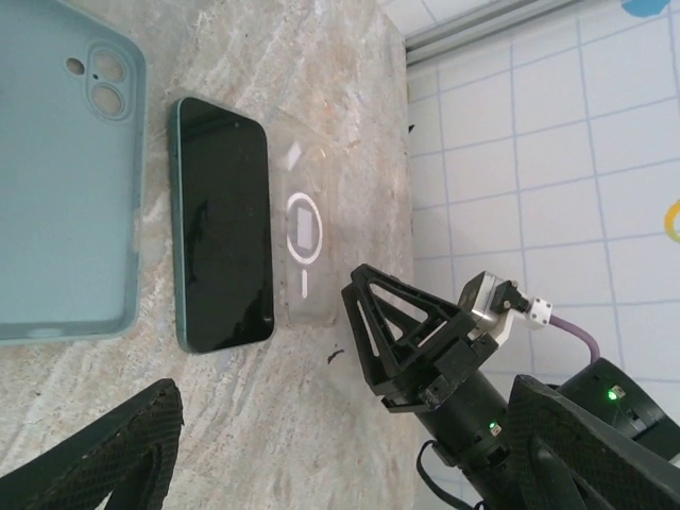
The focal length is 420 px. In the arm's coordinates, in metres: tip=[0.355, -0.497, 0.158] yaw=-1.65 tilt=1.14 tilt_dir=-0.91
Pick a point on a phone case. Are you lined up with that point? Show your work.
Phone case: pixel (74, 74)
Going straight down, the gripper lands at: (46, 371)
Offset right in the picture ≈ -0.004 m
Offset up in the picture ≈ 0.134 m
Picture right, in the arm's axes = (cos(yaw), sin(yaw)) = (cos(-1.65), sin(-1.65)) = (-0.079, -0.997)
Picture up, in the arm's axes = (-sin(yaw), cos(yaw)) = (0.997, -0.079)
Move = offset right × picture right + offset up × picture up = -0.004 × (-0.079, -0.997) + 0.134 × (0.997, -0.079) = (0.134, -0.007) m
Goal = tip + move = (0.355, -0.497) + (0.134, -0.007) = (0.489, -0.504) m
Distance to move = √(0.134² + (-0.007)²) = 0.134 m
Lined up (within 0.02 m)? 0.134 ≥ 0.02, so no
